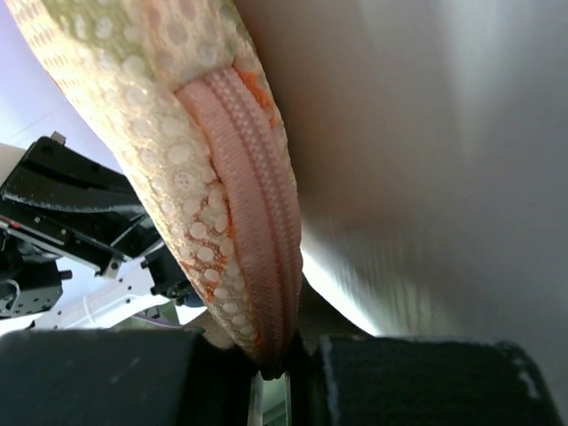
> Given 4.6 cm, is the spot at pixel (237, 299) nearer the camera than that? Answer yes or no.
no
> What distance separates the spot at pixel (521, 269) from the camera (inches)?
about 2.6 in
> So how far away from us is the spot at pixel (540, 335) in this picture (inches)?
about 2.7 in
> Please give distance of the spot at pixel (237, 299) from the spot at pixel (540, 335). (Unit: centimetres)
about 6.6 cm
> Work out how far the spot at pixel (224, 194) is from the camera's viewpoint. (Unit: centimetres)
about 8.4 cm
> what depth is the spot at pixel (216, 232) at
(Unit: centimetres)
about 8.5 cm
